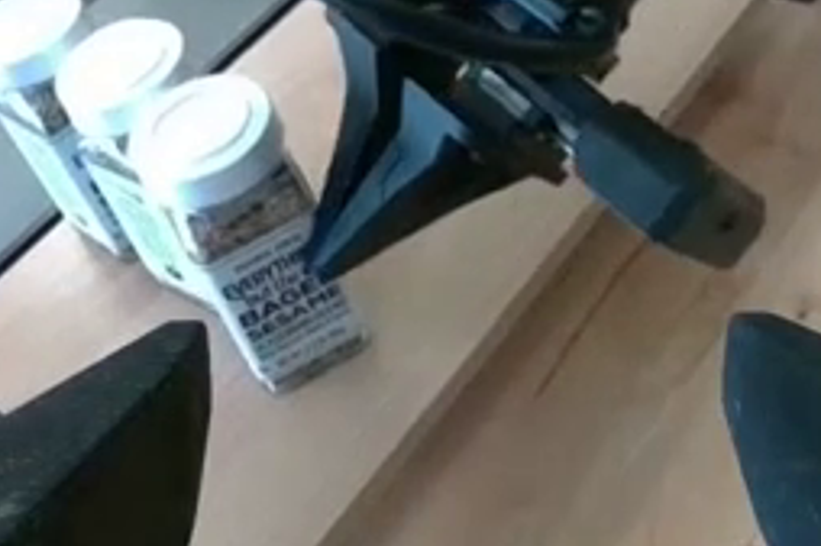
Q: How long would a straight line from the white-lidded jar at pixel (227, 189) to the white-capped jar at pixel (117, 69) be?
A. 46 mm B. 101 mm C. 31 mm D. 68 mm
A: D.
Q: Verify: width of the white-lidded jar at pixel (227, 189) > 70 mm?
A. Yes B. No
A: B.
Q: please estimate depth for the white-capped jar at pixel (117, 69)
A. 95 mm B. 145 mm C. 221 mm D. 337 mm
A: D.
